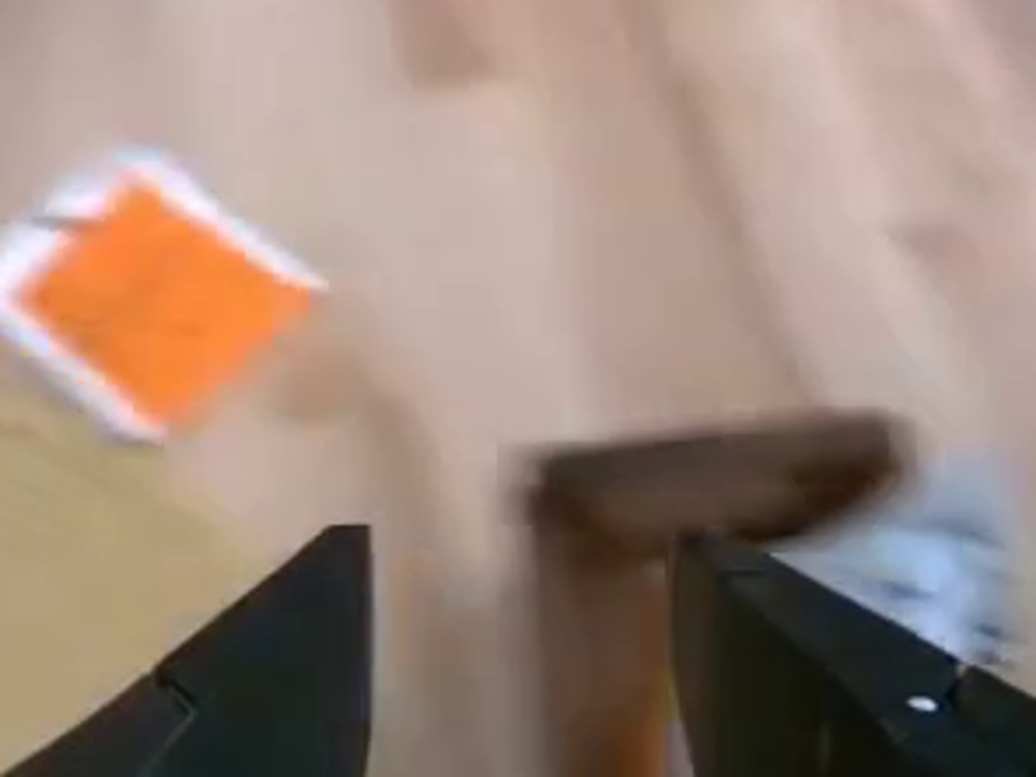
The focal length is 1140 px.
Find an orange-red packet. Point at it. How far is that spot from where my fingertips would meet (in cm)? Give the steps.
Where the fingertips would meet: at (543, 583), depth ≈ 10.9 cm
Orange-red packet: at (134, 281), depth ≈ 32.2 cm
Ahead = object depth - fingertip depth = 32.2 - 10.9 = 21.3 cm
Right of the fingertips ≈ -9.5 cm
Down from the fingertips ≈ -4.9 cm
Total distance = sqrt(ahead^2 + right^2 + down^2) = sqrt(21.3^2 + (-9.5)^2 + (-4.9)^2) = 23.8 cm
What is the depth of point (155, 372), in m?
0.309
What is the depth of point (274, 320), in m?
0.311
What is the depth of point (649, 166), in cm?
31.5
